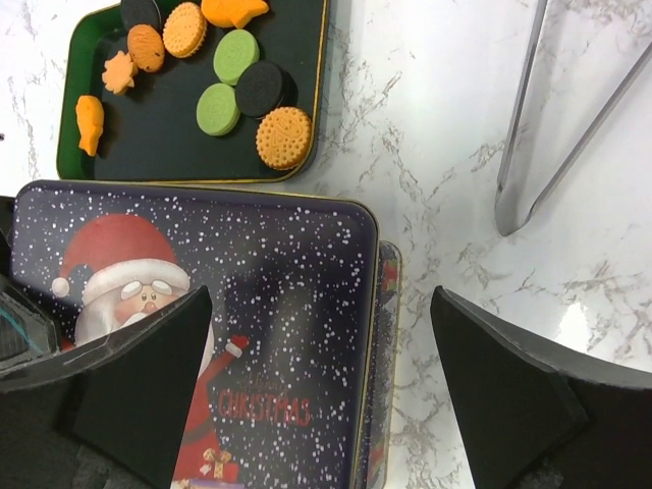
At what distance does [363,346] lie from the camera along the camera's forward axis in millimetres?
157

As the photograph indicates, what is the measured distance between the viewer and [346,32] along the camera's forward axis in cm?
29.7

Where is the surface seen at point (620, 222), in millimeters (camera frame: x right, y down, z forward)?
(160, -12, 212)

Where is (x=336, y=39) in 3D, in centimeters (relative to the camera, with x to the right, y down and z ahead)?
(1.0, -15.7, 30.1)

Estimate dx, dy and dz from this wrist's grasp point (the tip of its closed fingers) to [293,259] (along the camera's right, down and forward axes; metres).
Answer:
(-0.010, -0.015, 0.013)

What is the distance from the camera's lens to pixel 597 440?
61 mm

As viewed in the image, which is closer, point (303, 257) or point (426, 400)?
point (303, 257)

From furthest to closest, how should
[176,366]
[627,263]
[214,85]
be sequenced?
[214,85] > [627,263] > [176,366]

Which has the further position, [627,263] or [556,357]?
[627,263]

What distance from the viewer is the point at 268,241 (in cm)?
16.4

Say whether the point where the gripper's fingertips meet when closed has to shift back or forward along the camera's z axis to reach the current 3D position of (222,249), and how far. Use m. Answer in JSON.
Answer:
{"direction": "forward", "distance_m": 0.019}

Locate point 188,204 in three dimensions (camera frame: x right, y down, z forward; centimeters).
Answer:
(-5.8, -1.8, 17.1)

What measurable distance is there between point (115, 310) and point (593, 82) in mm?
277

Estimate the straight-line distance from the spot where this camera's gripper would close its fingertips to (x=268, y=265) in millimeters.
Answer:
29

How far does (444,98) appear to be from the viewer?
10.25 inches

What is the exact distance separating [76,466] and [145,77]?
1.337 feet

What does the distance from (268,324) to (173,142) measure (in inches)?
10.58

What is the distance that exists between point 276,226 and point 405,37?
19.3 centimetres

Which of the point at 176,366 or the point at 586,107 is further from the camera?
the point at 586,107

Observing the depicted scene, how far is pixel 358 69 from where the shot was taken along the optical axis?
0.953ft

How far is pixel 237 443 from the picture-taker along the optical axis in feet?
0.547

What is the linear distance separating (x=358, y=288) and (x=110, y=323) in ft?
0.361

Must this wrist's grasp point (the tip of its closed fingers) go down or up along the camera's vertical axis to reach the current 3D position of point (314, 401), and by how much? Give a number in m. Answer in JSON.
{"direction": "down", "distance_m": 0.042}

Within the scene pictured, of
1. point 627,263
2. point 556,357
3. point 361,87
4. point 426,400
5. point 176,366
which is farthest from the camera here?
point 361,87

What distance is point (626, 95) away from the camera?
0.216 metres

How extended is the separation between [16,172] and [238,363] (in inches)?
20.01

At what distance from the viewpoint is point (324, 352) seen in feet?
0.520
